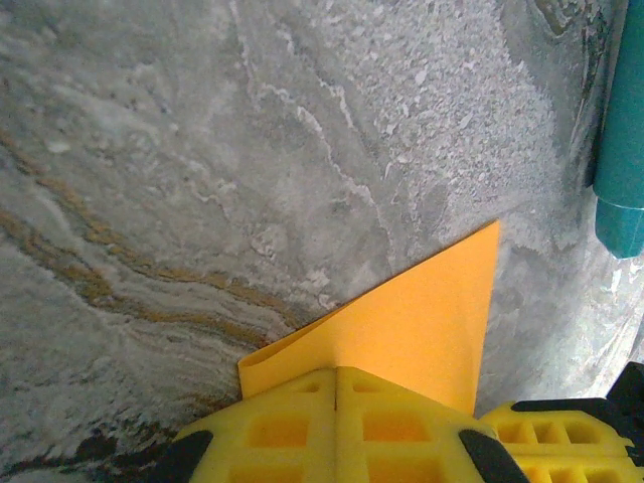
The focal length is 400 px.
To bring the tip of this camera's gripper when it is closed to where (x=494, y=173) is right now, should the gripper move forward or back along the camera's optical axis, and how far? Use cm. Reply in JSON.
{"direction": "forward", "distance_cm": 2.7}

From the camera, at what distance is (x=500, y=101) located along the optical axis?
110 mm

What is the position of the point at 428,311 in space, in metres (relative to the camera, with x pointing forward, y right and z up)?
(0.115, 0.029, -0.020)

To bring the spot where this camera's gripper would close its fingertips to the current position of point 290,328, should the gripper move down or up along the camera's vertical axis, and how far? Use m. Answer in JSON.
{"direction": "up", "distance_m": 0.018}

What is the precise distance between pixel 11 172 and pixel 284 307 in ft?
0.16

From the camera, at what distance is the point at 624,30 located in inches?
5.89

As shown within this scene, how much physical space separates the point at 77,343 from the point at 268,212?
3.4cm

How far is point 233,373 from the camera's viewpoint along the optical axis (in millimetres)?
73

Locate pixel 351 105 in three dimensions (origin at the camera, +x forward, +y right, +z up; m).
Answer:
(0.074, 0.005, 0.026)

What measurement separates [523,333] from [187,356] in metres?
0.17

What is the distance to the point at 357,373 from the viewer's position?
8.5cm

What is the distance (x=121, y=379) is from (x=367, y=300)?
54 millimetres

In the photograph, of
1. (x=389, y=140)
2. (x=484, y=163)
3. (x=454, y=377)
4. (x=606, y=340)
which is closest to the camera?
(x=389, y=140)

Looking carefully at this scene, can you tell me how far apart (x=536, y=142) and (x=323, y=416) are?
11.7 centimetres

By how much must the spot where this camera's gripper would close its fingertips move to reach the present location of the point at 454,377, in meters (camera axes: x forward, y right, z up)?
(0.049, 0.045, -0.014)

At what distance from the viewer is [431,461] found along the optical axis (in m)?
0.06

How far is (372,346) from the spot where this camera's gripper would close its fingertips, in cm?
1.5

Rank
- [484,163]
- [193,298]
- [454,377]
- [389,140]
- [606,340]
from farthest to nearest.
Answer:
[606,340] → [454,377] → [484,163] → [389,140] → [193,298]

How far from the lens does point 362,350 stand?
0.10 meters

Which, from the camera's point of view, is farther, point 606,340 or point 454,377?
point 606,340

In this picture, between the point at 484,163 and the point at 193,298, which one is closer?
the point at 193,298

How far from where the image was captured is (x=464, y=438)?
0.06 m

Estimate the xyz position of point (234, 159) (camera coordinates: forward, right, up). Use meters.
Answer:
(0.061, -0.014, 0.013)

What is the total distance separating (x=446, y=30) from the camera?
0.09 m

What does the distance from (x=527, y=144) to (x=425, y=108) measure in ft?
0.20

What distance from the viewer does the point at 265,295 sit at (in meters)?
0.07

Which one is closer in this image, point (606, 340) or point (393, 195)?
point (393, 195)
